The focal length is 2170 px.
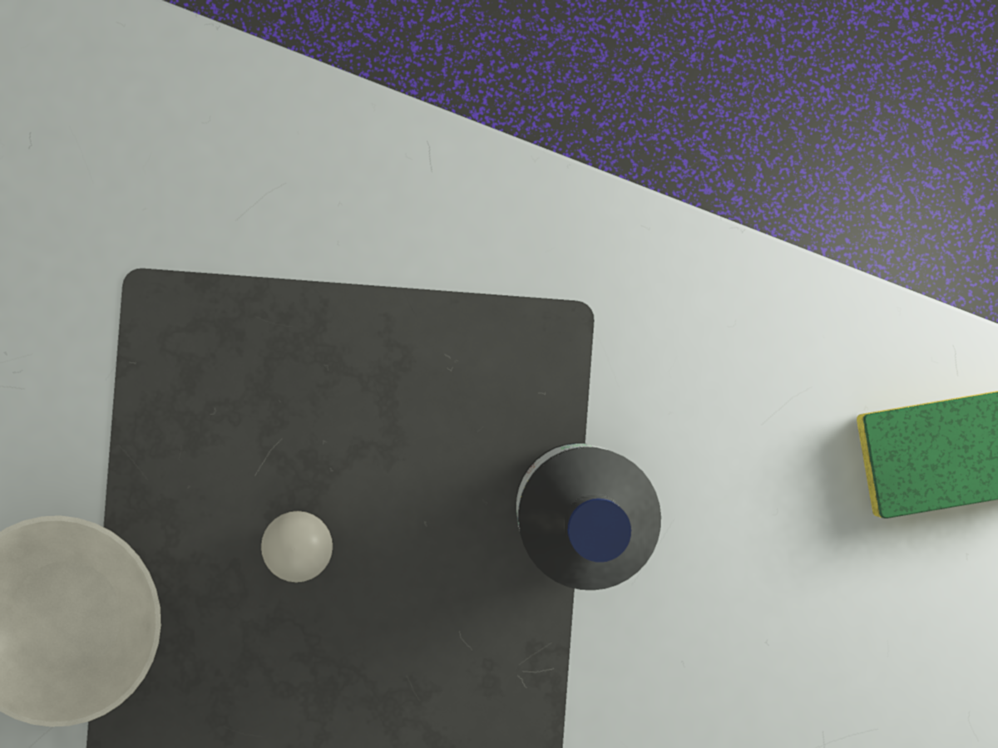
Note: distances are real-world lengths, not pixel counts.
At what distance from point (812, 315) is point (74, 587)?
1.591ft

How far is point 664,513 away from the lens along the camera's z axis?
133.9cm

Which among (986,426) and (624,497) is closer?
(624,497)

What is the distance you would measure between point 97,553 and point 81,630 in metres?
0.050

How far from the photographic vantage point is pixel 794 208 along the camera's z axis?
2104 mm

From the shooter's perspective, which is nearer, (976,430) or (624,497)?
(624,497)

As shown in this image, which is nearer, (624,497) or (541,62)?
(624,497)

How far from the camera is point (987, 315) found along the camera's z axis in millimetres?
2102

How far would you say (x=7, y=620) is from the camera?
1.331 m

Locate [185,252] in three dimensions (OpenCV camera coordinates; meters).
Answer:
(-0.194, -0.075, 1.342)

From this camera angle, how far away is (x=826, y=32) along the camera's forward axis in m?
2.107

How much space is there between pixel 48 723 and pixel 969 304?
1.118 meters

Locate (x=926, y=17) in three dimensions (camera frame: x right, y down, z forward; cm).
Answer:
(41.6, -34.6, 210.7)

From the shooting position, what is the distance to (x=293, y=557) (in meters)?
1.296

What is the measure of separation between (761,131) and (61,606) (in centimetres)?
100.7

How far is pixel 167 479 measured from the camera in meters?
1.339

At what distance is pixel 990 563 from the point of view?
133.9cm

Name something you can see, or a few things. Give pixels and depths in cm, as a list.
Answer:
- bowl (71, 621): 133.3 cm
